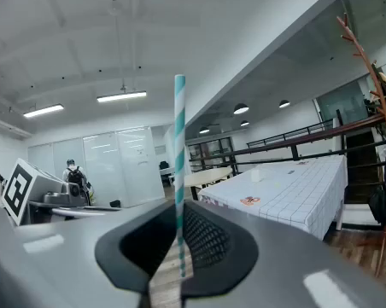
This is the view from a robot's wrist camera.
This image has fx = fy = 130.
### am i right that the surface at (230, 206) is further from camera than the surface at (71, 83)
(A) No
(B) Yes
A

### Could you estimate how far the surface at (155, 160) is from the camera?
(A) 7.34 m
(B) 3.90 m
B

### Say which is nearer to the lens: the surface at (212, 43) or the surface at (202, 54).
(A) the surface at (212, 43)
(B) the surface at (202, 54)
A

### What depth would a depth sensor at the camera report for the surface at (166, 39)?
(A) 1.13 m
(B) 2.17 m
B

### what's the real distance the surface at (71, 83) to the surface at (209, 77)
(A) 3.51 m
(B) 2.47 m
A

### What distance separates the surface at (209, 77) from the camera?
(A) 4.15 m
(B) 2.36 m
B

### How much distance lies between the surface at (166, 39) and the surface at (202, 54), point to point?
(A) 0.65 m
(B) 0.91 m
B

